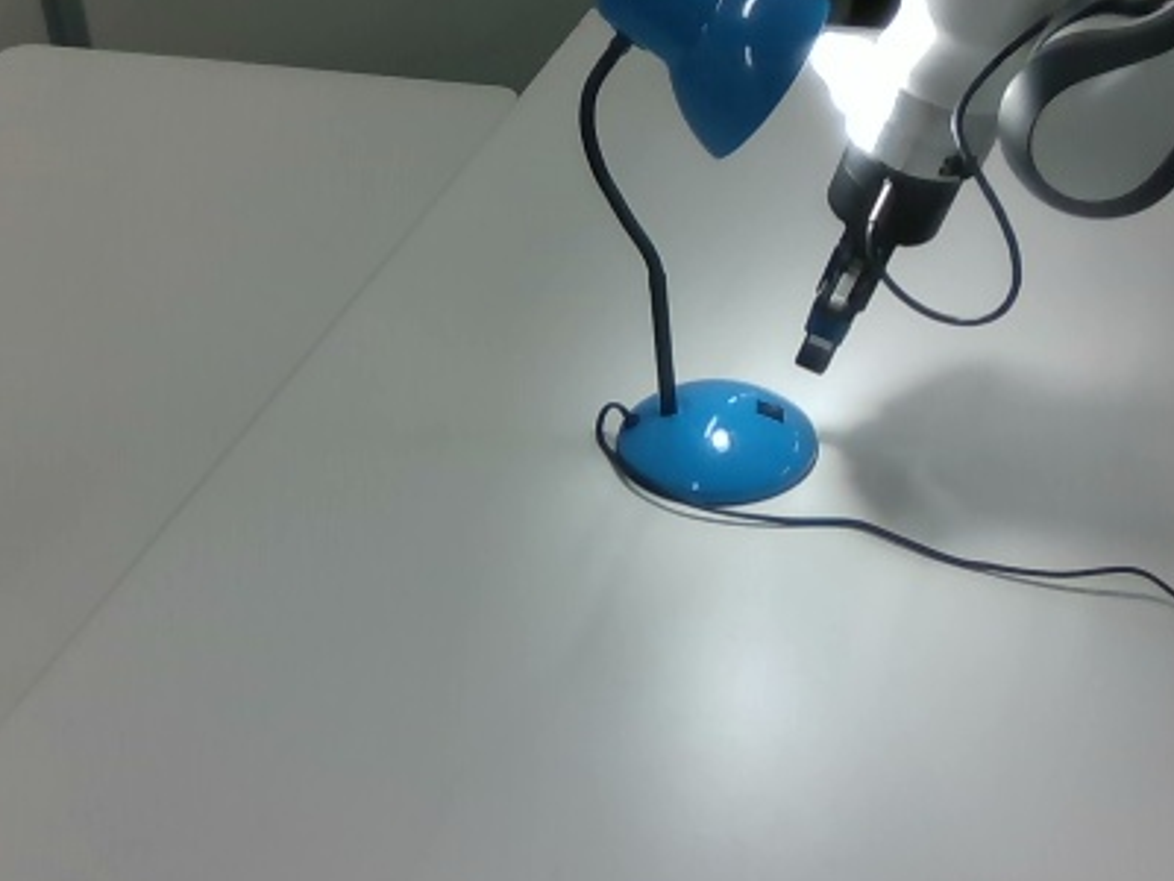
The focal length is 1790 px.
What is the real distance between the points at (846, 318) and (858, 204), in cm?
7.1
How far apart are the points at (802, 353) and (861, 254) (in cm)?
11.3
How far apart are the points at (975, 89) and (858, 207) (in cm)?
10.6
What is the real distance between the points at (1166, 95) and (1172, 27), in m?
0.033
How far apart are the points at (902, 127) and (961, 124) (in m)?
0.033
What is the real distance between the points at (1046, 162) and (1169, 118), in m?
0.063
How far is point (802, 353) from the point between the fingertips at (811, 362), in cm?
1.3
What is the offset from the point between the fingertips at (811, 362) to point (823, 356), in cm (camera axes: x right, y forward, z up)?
0.4, -2.3, 0.2
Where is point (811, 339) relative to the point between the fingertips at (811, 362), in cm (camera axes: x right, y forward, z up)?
-0.5, -2.8, 1.4
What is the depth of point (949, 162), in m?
1.055
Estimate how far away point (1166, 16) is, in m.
0.895
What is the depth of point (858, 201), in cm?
109.5
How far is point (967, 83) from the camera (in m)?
1.020
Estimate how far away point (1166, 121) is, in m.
0.904
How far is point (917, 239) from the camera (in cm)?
110.4
